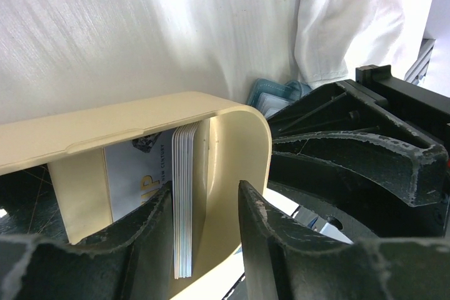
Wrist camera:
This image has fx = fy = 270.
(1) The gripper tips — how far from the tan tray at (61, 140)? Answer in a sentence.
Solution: Measured at the fingertips, my distance to the tan tray is 8.2cm.
